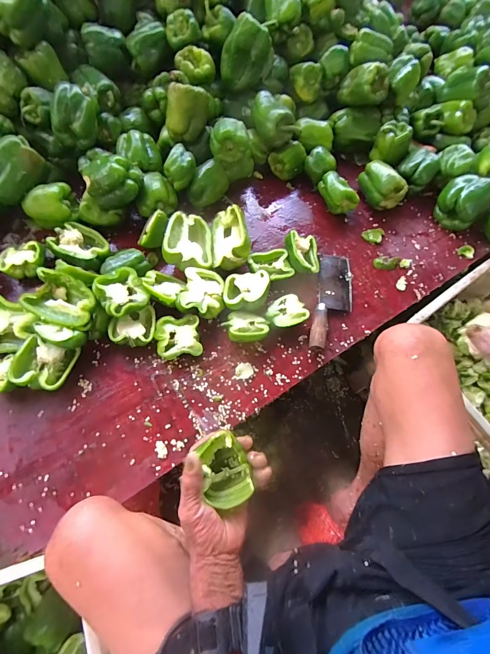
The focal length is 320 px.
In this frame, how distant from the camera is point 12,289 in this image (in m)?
0.625

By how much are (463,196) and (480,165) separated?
0.111 metres

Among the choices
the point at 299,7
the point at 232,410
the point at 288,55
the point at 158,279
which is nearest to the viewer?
the point at 232,410

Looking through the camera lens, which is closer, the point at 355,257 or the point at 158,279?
the point at 158,279

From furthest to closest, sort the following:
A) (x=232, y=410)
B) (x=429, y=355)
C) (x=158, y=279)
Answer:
(x=158, y=279)
(x=232, y=410)
(x=429, y=355)

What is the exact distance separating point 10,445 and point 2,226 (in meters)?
0.481

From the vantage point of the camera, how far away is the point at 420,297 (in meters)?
0.673

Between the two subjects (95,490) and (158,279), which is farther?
(158,279)

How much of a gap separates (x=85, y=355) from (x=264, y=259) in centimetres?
37.4

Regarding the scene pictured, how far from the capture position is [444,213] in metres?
0.720

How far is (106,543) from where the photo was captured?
0.352m

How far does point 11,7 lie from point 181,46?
0.965 feet

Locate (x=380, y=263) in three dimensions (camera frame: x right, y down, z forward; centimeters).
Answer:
(28.8, -13.5, 68.7)

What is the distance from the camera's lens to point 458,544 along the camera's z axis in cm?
39.1

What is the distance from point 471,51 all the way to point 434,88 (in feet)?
0.456

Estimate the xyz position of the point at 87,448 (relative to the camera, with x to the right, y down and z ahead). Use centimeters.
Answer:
(-24.0, 18.5, 49.3)

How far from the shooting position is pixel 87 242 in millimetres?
634

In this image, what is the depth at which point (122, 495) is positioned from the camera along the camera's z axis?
0.476 metres

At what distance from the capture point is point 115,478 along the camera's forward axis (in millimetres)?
480

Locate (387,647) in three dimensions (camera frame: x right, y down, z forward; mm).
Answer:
(140, 312, 316)

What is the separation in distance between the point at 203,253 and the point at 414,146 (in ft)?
1.877

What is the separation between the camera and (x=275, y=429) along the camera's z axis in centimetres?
79.7

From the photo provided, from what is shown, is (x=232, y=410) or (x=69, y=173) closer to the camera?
(x=232, y=410)
